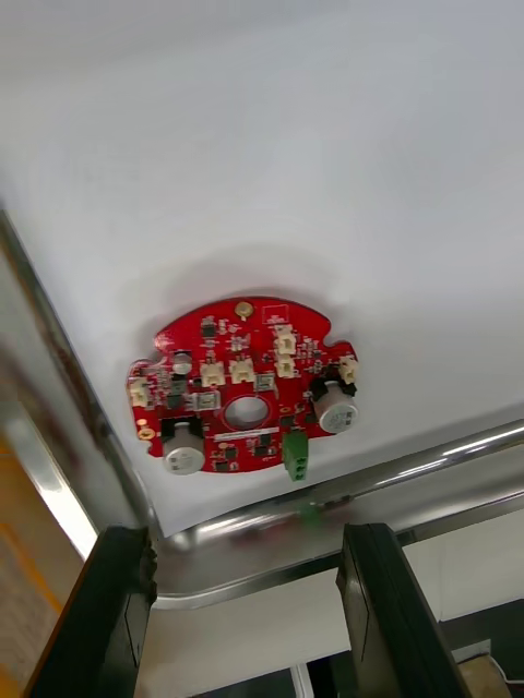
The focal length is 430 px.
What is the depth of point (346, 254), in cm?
16.6
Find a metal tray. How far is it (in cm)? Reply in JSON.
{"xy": [361, 488], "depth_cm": 20.8}
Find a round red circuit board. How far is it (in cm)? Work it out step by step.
Location: (243, 398)
Opposite edges: (132, 410), (356, 358)
Apparent span = √((356 − 132)² + (410 − 358)²) = 230 px
Real span ≈ 9.1 cm
Distance = focal length × real span ÷ apparent span = 430 × 9.1 ÷ 230 = 17.0 cm
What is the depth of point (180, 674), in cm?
26.3
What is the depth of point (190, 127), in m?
0.140
